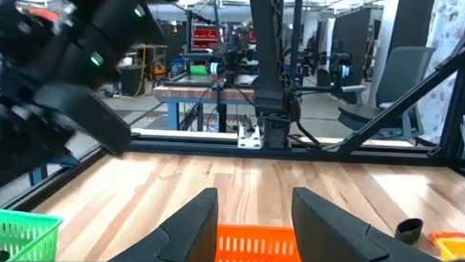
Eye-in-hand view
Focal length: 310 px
If the image were mistakenly rotated a full 360 degrees, which side of centre would the green basket seen at x=23, y=232 land on, right or left? Answer: left
To turn away from the yellow basket seen at x=457, y=249, should the wrist camera pan right or left? Answer: left
Turning the photo upside down by flipping it top to bottom, on which side would the green basket seen at x=23, y=232 appear, right or left? Answer: left
